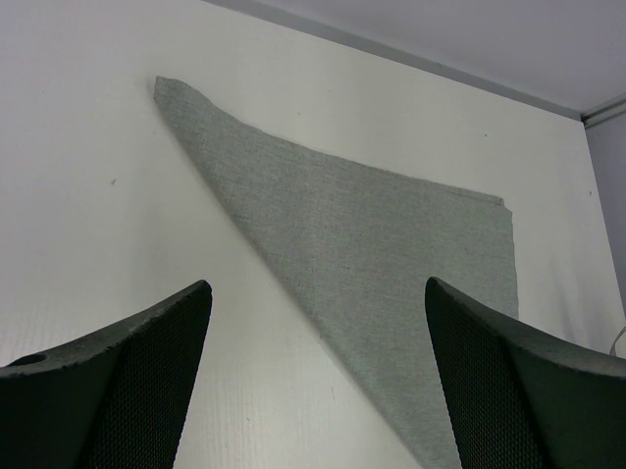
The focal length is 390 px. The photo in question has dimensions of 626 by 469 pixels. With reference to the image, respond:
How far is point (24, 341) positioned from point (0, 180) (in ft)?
0.40

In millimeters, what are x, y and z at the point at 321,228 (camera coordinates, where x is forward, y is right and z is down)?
(400, 9, -7)

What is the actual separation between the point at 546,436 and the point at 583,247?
2.257ft

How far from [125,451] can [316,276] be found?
304 mm

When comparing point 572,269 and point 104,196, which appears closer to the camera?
point 104,196

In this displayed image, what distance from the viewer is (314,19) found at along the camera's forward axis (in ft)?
1.53

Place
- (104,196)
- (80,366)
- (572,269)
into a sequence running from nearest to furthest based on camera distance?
(80,366) → (104,196) → (572,269)

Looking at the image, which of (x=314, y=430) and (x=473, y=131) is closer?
(x=314, y=430)

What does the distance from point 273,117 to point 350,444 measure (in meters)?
0.34

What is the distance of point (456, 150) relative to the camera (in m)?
0.53

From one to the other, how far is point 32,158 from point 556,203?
69.0cm

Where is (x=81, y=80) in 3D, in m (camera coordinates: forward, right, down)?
(0.327, -0.197, -0.131)

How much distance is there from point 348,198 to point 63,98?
0.912ft

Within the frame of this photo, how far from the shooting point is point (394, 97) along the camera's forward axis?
0.49 m

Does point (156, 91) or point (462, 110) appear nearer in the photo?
point (156, 91)

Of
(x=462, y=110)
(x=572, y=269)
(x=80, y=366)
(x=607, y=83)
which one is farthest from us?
(x=607, y=83)

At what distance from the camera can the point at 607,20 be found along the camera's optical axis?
1.646 feet

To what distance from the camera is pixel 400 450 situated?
391mm

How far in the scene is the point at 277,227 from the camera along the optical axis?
0.38 meters

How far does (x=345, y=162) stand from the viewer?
0.43 metres

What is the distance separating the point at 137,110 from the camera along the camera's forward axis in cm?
34.3

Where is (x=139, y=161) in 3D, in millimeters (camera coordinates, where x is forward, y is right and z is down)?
(335, -150, -64)

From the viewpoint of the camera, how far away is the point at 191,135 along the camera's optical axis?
35.3 cm
